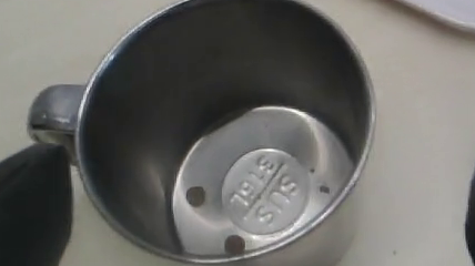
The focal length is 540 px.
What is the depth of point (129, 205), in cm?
16.8
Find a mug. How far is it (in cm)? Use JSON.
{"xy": [215, 136], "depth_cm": 22.8}
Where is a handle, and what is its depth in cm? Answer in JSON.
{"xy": [52, 114], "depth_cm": 16.4}
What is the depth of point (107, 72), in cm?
16.4
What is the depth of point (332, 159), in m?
0.21
